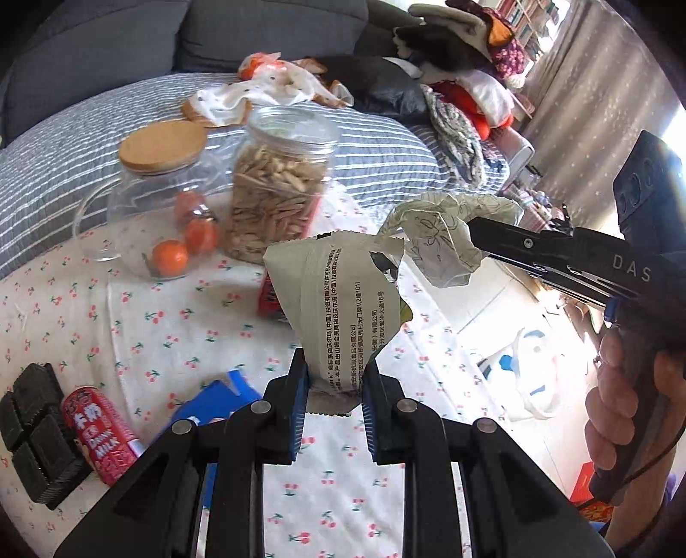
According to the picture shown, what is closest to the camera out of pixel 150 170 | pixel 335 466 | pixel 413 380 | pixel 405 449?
pixel 405 449

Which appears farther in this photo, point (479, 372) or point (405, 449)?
point (479, 372)

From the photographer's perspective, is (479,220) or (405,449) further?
(479,220)

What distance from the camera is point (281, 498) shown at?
0.162m

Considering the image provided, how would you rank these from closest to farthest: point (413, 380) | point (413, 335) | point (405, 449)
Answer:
point (405, 449) < point (413, 380) < point (413, 335)

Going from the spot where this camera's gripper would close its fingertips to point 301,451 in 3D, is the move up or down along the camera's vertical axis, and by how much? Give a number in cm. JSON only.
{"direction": "down", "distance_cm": 10.2}

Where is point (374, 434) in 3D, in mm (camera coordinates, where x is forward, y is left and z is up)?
(72, -12, -45)

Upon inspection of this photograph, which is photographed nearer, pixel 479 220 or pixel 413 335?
pixel 479 220

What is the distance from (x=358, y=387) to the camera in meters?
0.104

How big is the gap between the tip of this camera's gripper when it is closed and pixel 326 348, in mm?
29

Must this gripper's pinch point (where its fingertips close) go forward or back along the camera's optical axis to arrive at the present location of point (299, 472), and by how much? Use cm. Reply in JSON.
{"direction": "forward", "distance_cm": 5.0}

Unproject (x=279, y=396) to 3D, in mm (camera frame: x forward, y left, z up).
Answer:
(85, 19, -37)

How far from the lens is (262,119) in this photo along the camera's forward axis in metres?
0.183

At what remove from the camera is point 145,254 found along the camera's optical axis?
0.205 m

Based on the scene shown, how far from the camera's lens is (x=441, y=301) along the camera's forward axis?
822 mm

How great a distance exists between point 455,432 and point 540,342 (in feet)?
1.774

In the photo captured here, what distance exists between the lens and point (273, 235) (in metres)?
0.249

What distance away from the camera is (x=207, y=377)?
0.655 ft

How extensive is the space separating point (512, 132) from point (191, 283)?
4.164ft

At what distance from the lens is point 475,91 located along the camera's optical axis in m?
0.613

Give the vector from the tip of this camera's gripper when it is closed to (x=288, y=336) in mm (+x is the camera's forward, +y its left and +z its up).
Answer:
(117, 44, -10)

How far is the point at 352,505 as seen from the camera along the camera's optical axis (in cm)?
17.3

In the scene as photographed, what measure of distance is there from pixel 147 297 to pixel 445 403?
0.334 m

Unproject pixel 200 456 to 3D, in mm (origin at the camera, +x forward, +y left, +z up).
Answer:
(60, 41, -50)

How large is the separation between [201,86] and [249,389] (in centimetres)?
60.1

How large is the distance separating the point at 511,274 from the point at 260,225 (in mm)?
1316

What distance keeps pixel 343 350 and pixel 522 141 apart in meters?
1.244
